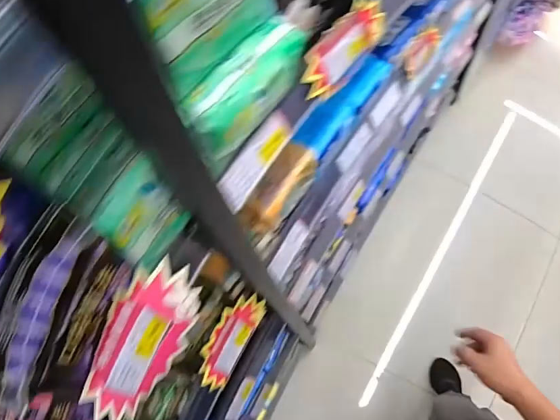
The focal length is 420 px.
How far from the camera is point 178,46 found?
266 mm

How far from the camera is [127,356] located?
329 mm

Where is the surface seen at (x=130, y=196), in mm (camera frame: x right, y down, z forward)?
(-104, -13, 275)

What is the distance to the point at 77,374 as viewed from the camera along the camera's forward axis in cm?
28.3

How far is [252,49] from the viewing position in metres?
0.31

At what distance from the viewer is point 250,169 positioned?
0.39 m

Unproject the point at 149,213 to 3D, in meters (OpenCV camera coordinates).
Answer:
(-0.099, -0.001, 0.304)

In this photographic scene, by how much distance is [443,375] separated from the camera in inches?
46.54

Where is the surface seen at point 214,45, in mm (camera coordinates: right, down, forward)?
(-55, -121, 291)

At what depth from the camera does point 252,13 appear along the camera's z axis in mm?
307

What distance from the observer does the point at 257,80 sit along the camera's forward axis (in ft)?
1.02

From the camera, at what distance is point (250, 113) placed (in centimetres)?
32.9
